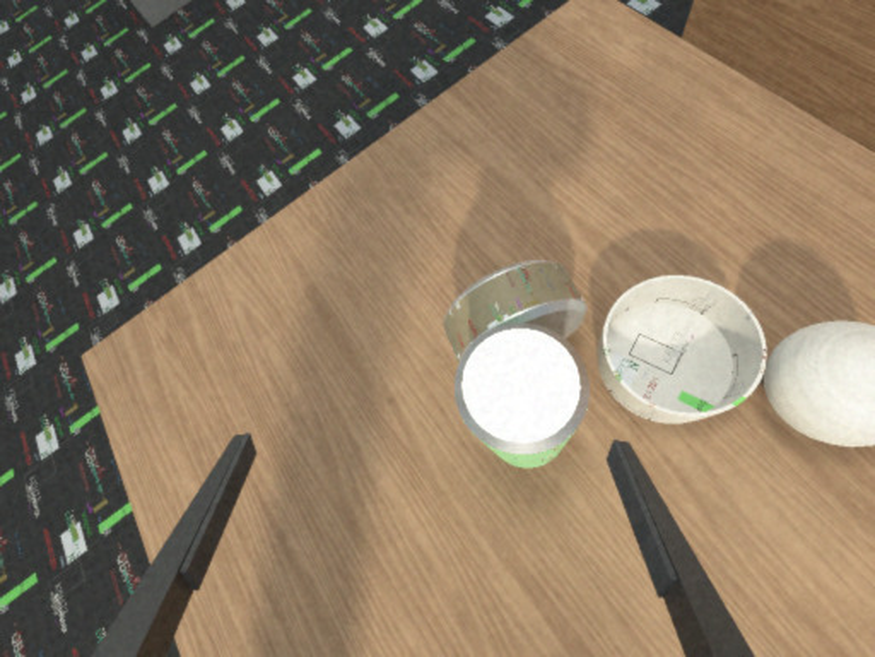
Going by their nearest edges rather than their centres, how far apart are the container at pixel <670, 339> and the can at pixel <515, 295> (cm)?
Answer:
1.3 cm
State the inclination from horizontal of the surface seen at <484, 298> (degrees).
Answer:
19°
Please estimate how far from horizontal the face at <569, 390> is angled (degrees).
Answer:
1°
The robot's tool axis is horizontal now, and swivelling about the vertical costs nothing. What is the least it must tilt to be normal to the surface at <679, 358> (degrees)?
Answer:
90°
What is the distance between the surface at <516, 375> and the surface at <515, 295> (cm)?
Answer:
7.5 cm
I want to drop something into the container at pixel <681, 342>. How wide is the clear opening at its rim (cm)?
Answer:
8.2 cm
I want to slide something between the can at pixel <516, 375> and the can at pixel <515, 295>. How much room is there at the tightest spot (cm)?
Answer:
1.4 cm
